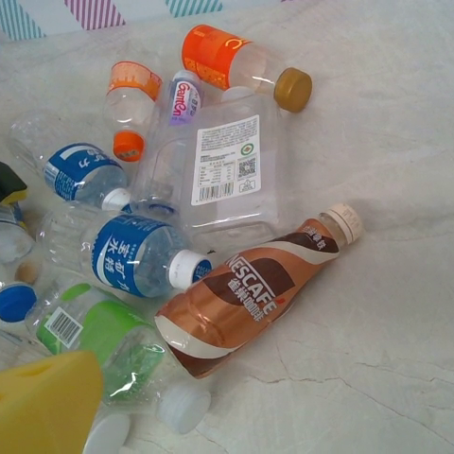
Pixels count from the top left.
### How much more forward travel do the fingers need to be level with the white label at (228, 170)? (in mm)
231 millimeters

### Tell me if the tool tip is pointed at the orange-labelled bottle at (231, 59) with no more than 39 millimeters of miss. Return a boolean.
false

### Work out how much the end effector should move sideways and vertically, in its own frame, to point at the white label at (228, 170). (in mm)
left by 44 millimeters / down by 22 millimeters

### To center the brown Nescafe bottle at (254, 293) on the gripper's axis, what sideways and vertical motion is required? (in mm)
left by 18 millimeters / down by 75 millimeters

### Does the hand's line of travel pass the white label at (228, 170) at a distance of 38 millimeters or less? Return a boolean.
false

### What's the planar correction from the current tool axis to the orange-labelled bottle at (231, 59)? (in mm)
left by 51 millimeters / up by 61 millimeters

